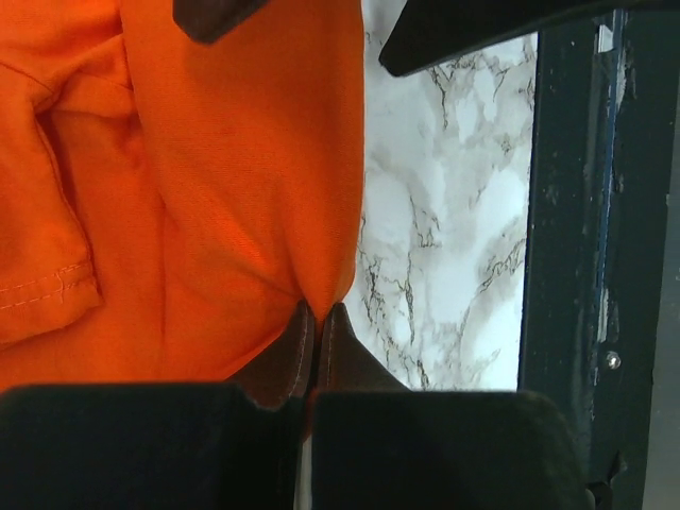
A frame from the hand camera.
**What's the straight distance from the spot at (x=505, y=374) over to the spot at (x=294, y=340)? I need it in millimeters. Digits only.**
182

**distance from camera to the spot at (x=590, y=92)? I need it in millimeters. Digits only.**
252

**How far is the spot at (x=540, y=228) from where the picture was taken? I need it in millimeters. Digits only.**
245

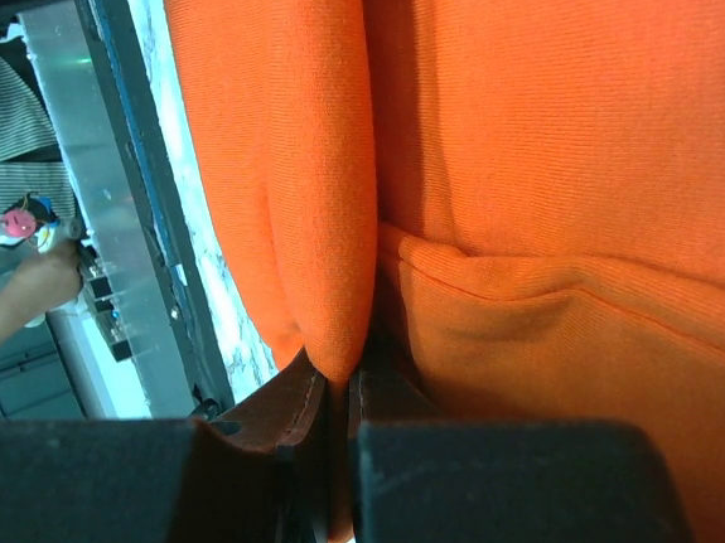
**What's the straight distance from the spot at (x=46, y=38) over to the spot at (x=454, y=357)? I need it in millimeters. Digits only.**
585

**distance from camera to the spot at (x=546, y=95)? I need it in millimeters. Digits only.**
74

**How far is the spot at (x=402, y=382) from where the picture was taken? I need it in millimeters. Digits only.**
97

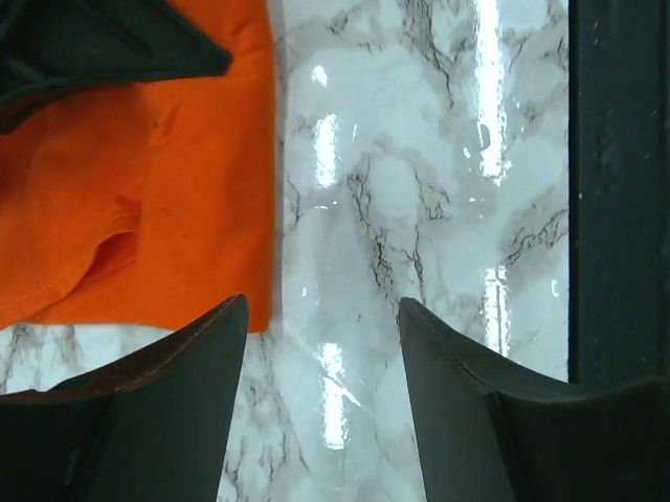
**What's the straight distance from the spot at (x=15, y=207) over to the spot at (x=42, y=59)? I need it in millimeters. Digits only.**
105

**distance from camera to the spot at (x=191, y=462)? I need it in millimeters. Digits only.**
95

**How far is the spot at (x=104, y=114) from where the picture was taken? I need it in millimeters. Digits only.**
237

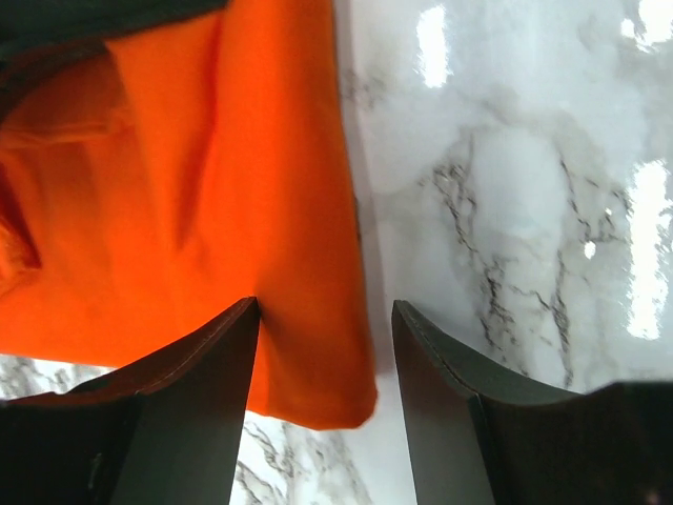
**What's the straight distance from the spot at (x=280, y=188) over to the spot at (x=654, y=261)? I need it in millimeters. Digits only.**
116

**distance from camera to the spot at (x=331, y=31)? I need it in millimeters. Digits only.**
136

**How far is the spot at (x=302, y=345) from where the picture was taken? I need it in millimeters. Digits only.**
149

